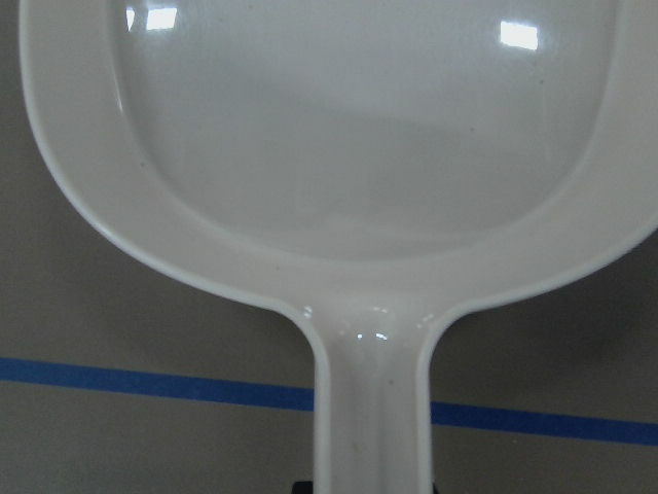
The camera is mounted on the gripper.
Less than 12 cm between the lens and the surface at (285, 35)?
No
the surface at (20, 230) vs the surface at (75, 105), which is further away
surface at (20, 230)
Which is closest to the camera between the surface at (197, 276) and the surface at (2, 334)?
surface at (197, 276)
